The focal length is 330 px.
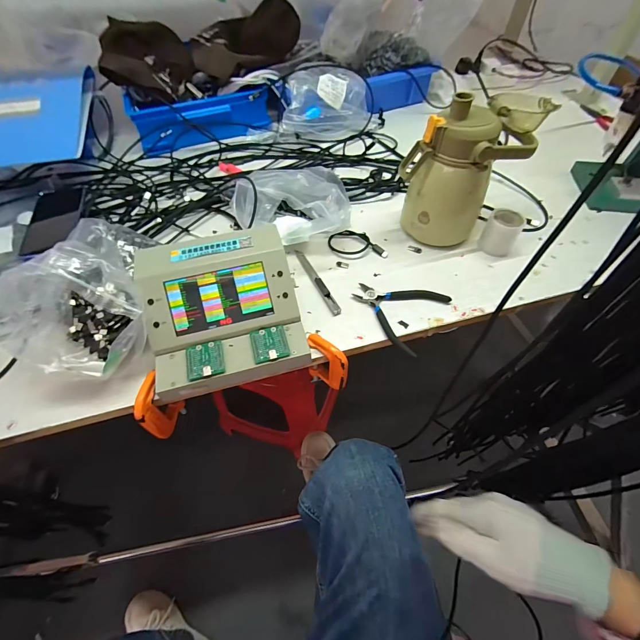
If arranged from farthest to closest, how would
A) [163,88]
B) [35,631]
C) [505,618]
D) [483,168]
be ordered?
[35,631] > [163,88] > [505,618] > [483,168]

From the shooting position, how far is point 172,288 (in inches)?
14.41

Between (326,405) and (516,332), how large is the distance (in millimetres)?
564

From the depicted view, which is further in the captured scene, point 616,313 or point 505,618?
point 505,618

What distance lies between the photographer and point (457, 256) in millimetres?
491

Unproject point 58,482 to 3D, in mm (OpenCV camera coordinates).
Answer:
(-795, 495, 998)

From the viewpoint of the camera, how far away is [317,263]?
18.94 inches

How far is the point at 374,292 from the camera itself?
0.436m

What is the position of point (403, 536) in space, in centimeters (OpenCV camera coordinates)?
(9.8, 25.4, 38.4)

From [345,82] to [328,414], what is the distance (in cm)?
83.6

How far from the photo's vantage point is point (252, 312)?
15.01 inches

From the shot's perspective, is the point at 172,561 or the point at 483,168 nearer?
the point at 483,168

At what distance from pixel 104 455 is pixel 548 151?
1.494m

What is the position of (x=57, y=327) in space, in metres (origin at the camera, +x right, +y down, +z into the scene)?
(-0.310, 0.008, 0.387)

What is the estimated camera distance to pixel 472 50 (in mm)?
1008

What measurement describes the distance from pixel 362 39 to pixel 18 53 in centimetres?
74.4

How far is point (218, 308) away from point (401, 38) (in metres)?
0.729

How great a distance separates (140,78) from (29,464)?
1018mm

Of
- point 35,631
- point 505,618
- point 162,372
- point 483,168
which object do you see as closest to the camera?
point 162,372

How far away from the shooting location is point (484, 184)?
0.438 meters

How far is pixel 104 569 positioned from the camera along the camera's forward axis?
37.75 inches

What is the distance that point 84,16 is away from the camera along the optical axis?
96.3 cm

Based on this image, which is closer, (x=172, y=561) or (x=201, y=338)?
(x=201, y=338)
